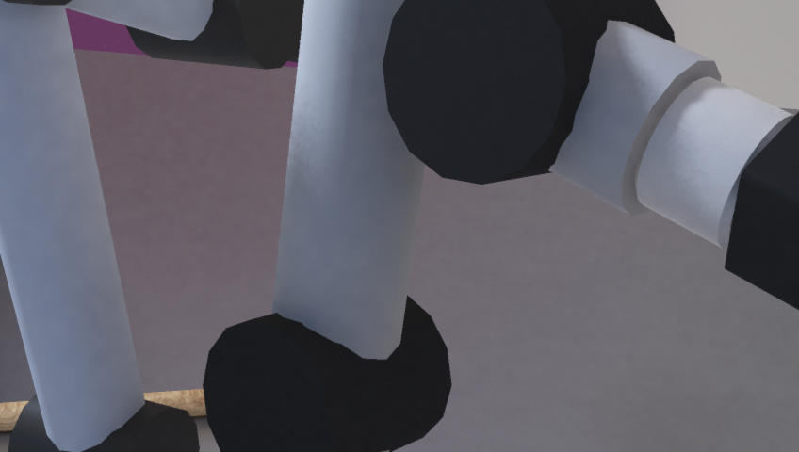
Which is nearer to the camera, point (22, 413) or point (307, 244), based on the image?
point (307, 244)

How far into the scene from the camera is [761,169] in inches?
14.78

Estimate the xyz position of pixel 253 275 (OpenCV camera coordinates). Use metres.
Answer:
(-0.203, 0.069, 1.511)

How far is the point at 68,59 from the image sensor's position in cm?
52.2

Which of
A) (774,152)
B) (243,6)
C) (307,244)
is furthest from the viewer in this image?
(243,6)

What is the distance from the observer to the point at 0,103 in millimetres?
508

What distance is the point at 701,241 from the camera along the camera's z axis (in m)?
1.91

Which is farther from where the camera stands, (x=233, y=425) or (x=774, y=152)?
(x=233, y=425)

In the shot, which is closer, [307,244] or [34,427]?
[307,244]

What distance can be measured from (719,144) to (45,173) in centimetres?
31.9

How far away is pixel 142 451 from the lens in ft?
1.98

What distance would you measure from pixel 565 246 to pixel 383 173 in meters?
1.34

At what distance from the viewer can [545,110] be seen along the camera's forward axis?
0.41 metres

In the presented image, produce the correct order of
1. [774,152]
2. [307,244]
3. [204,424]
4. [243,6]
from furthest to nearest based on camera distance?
[204,424] > [243,6] > [307,244] > [774,152]

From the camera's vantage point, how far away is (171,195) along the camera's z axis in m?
2.03

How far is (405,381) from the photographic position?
548mm

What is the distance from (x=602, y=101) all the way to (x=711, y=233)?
64 millimetres

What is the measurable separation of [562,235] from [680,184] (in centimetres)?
150.0

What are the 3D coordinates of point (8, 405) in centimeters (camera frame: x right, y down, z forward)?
(-34.2, 15.7, 94.7)

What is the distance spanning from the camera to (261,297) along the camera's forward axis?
1409mm

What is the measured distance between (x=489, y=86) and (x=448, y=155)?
3.5cm

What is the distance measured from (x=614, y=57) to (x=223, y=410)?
0.886ft

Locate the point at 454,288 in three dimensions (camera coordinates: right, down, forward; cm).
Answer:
(7.7, 8.7, 150.6)
